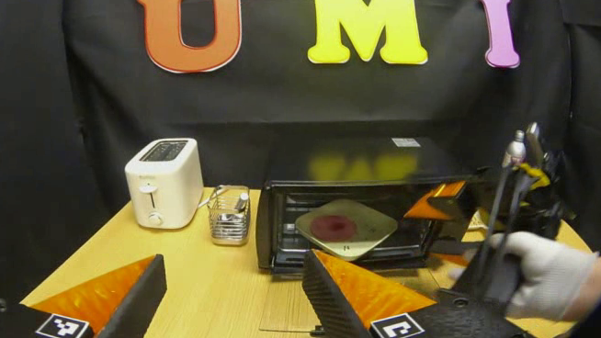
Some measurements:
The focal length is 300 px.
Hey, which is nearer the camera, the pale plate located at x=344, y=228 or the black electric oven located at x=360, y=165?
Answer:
the black electric oven
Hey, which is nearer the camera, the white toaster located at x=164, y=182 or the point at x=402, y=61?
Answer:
the white toaster located at x=164, y=182
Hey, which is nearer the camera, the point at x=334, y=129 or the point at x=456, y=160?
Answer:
the point at x=456, y=160
